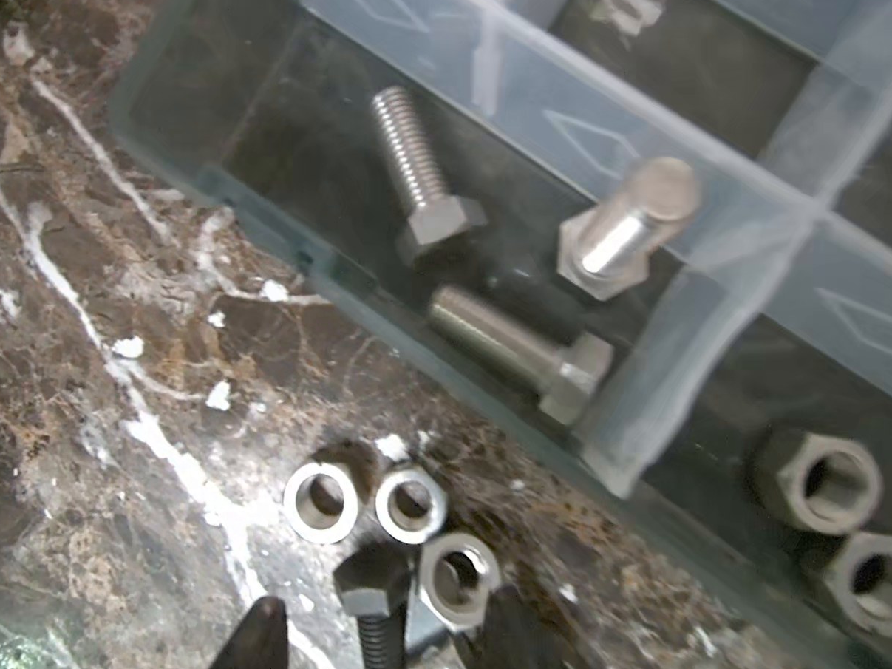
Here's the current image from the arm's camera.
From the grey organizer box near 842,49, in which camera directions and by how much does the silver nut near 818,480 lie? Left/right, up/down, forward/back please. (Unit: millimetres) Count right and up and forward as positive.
+0, -108, +7

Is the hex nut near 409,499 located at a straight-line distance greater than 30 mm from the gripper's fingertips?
yes

